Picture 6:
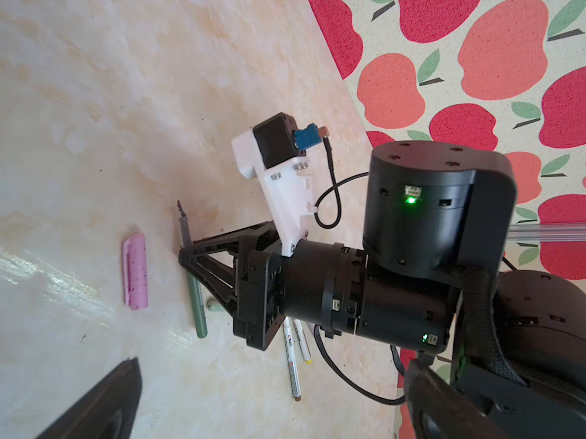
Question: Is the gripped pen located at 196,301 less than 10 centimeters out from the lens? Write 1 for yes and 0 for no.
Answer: 0

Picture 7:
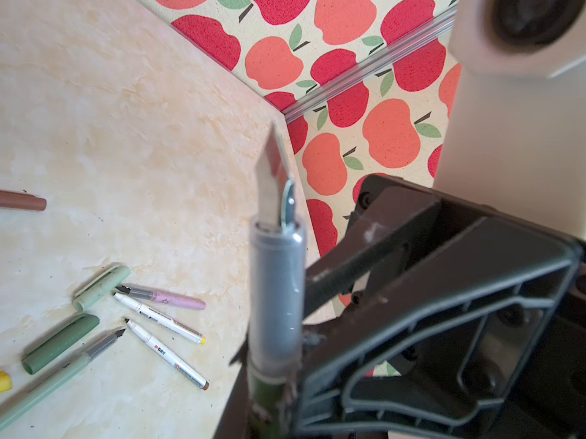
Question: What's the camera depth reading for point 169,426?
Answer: About 29.7 centimeters from the camera.

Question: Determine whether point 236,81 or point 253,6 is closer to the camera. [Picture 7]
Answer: Should be point 253,6.

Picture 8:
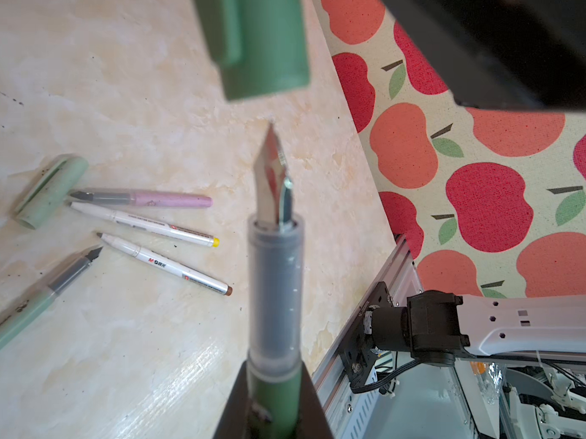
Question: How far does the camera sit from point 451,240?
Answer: 69.1 centimeters.

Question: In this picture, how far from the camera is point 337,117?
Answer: Roughly 58.9 centimeters from the viewpoint.

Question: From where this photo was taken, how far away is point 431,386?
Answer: Point 431,386 sits about 65.6 centimeters away.

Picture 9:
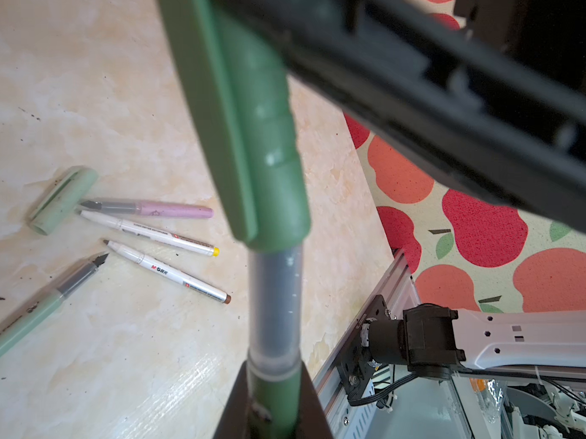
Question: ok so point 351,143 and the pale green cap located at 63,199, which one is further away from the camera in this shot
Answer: The farther one is point 351,143.

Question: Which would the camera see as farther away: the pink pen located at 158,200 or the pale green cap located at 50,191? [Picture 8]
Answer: The pink pen sits farther back.

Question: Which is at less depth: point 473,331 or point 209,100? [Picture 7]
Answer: Point 473,331, I think.

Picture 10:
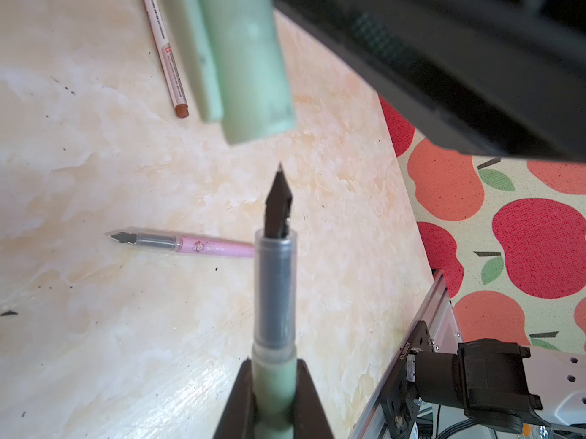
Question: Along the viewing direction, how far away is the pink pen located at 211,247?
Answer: The pink pen located at 211,247 sits about 22.6 centimeters away.

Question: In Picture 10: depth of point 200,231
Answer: It's 22.2 centimeters away.

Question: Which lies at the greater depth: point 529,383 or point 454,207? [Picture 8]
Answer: Point 529,383 is deeper.

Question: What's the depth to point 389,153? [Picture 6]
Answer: I'd say 16.6 centimeters.

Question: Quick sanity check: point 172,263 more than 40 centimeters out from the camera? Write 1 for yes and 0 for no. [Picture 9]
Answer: 0

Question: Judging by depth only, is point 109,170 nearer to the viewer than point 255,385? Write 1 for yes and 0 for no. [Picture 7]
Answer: 0

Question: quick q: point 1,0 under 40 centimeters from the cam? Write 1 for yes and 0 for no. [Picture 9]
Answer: 1

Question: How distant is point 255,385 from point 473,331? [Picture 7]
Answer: I get 6.7 centimeters.

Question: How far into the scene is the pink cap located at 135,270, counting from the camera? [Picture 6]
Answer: I'd estimate 22.2 centimeters.

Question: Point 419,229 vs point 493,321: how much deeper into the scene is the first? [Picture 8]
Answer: Estimated 35.7 centimeters.

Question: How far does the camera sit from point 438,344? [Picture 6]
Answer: It's roughly 18.0 centimeters from the lens.

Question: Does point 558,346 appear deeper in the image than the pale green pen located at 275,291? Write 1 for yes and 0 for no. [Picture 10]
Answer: 1

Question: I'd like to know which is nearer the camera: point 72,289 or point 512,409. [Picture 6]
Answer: Point 512,409 is closer.

